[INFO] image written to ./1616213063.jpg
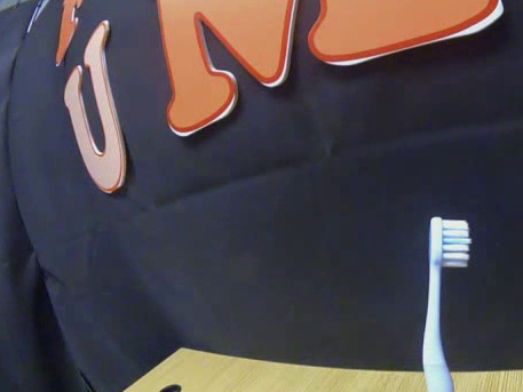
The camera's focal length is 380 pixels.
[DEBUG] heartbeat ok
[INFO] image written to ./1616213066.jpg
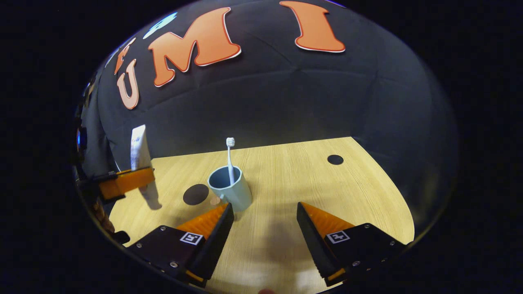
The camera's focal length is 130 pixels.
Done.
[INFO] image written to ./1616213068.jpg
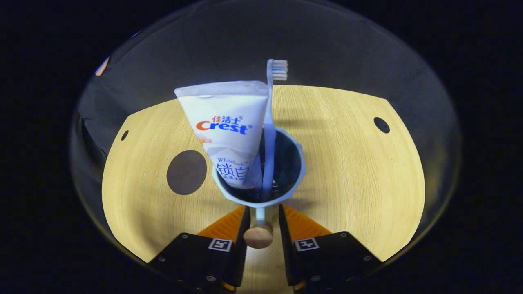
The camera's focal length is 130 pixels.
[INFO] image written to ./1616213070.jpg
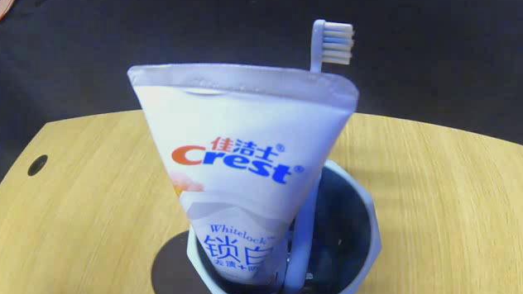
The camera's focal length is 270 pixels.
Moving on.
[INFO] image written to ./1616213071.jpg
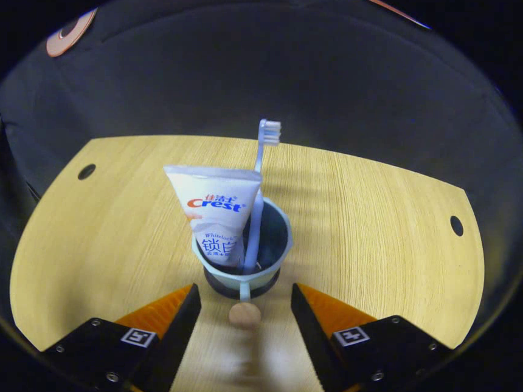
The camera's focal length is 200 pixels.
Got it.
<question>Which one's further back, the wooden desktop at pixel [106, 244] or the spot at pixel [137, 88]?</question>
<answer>the spot at pixel [137, 88]</answer>
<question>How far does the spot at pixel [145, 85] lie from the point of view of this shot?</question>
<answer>approx. 28.7 cm</answer>
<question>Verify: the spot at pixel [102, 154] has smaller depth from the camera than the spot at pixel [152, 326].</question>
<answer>no</answer>
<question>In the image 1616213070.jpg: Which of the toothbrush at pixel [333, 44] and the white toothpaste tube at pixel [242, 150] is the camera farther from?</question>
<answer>the toothbrush</answer>
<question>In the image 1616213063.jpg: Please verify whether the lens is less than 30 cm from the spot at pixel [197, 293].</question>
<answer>no</answer>
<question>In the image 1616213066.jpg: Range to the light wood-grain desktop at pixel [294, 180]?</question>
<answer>approx. 34.2 cm</answer>
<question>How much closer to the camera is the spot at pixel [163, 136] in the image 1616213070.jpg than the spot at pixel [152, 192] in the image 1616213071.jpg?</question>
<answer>27.1 cm</answer>
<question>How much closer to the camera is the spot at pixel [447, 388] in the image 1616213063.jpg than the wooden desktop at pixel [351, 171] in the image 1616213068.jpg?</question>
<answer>7.5 cm</answer>
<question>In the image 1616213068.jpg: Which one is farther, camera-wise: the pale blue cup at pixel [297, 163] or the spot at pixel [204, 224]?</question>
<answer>the spot at pixel [204, 224]</answer>
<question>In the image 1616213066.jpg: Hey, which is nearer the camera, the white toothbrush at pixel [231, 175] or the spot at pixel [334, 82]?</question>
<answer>the white toothbrush at pixel [231, 175]</answer>
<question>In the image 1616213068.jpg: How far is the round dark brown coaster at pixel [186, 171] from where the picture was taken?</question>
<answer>approx. 21.1 cm</answer>
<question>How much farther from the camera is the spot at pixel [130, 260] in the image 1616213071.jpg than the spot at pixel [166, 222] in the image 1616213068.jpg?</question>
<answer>7.6 cm</answer>
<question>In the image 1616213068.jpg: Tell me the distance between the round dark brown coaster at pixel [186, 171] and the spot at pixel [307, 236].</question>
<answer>approx. 22.4 cm</answer>
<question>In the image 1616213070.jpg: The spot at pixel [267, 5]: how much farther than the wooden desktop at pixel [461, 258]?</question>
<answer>approx. 7.0 cm</answer>
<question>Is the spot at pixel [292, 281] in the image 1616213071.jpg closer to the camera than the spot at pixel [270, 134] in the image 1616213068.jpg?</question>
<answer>no</answer>
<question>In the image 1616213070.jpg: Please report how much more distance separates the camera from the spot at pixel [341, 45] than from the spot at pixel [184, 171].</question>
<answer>approx. 2.8 cm</answer>
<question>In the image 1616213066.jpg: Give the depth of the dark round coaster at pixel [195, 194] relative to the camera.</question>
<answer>approx. 34.4 cm</answer>
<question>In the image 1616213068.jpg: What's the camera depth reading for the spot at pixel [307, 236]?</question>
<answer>approx. 7.5 cm</answer>
